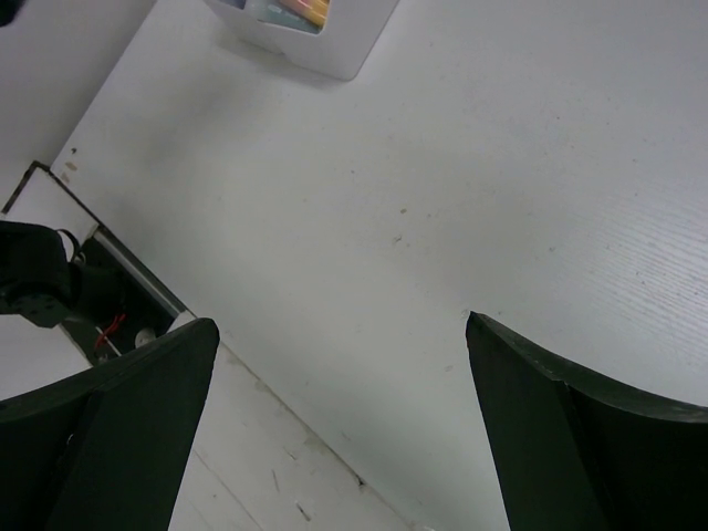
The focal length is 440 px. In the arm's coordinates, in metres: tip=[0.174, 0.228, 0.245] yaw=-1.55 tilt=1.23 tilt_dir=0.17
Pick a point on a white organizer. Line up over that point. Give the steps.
White organizer: pixel (335, 52)
Going straight down, the gripper lands at: (463, 374)
Gap right in the image ≈ -0.082 m
Gap up in the image ≈ 0.300 m
Image right, in the arm's axes = (cos(yaw), sin(yaw)) = (cos(-1.55), sin(-1.55)) = (0.021, -1.000)
Image up, in the arm's axes = (-sin(yaw), cos(yaw)) = (1.000, 0.021)
Move = gap right * image right + gap up * image up = -0.082 * (0.021, -1.000) + 0.300 * (1.000, 0.021) = (0.298, 0.088) m
New position = tip + move = (0.174, 0.228) + (0.298, 0.088) = (0.472, 0.316) m
Distance to move = sqrt(0.298^2 + 0.088^2) = 0.311 m
Lined up before the move (within 0.02 m)? 0.311 >= 0.02, so no
